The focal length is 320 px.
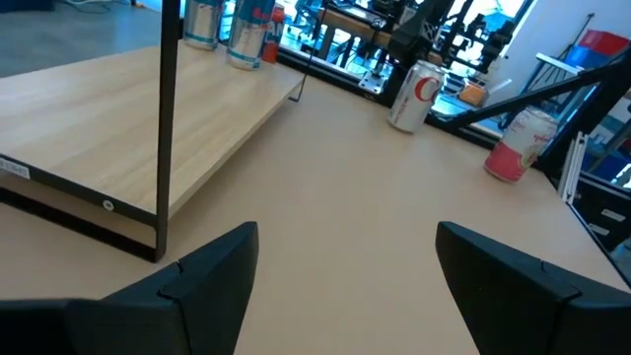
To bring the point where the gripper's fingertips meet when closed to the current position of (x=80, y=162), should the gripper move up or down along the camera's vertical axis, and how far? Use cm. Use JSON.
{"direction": "up", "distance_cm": 3.2}

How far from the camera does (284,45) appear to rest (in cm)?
73.7

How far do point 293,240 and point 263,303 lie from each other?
76 mm

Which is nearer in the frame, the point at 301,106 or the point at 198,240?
the point at 198,240

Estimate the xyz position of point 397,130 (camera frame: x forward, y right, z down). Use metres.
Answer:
(0.617, 0.153, -0.096)

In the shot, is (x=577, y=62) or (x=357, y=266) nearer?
(x=357, y=266)

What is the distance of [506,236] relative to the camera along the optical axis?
1.418 ft

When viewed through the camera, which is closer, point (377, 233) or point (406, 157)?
point (377, 233)

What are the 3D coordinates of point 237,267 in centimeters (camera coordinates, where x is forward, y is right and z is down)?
(8.6, -2.2, 2.3)

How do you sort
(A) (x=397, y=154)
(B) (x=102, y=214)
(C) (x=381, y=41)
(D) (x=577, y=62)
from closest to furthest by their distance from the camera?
(B) (x=102, y=214)
(A) (x=397, y=154)
(C) (x=381, y=41)
(D) (x=577, y=62)

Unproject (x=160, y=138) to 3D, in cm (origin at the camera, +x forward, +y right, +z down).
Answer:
(16.0, -8.0, -2.1)

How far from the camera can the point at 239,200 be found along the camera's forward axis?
324 mm

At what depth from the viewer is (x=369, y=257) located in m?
0.323

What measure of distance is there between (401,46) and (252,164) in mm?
401

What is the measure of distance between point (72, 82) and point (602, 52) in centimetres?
354.0

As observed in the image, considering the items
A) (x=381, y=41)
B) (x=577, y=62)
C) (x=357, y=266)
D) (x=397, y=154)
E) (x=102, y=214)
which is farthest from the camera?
(x=577, y=62)

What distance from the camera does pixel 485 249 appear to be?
3.24 inches

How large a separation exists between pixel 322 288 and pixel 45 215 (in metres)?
0.217

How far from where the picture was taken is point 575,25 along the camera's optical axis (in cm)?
293.6

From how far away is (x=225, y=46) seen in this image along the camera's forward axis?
527mm

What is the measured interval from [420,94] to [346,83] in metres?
0.195

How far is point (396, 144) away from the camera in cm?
57.2

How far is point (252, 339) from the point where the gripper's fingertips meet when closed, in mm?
152

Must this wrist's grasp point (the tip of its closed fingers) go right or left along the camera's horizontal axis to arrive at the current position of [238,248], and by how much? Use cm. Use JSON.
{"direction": "left", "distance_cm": 3.2}

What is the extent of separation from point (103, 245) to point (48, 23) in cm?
244.5

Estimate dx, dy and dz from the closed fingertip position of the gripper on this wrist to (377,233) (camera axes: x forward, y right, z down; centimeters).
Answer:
(24.6, 5.5, 4.0)

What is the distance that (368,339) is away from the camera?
0.251 m
